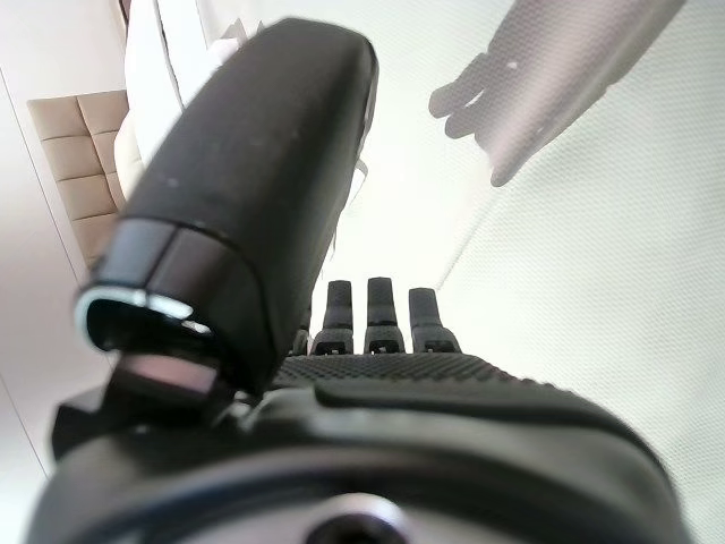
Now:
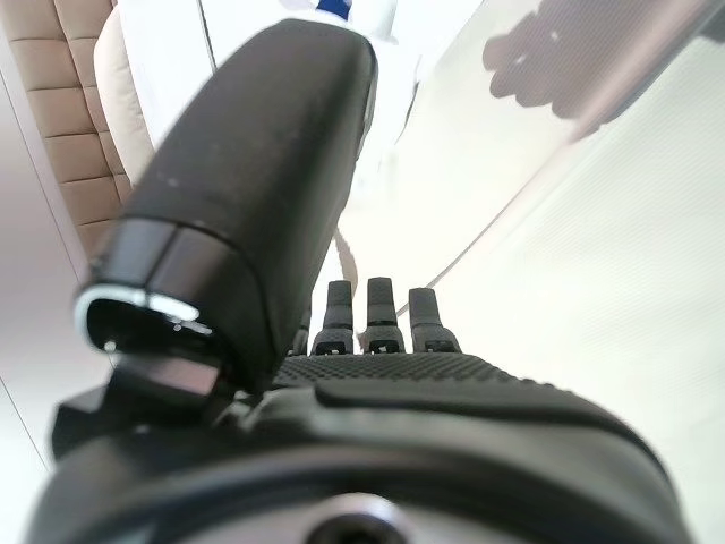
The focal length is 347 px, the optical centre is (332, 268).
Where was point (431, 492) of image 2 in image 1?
on the gripper
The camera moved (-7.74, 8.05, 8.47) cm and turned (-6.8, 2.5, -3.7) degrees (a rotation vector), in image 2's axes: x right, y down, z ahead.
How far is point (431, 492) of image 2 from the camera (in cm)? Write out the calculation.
Same point in image 1: it moves with the camera, so can't triangulate
Depth ≈ 4.7 cm
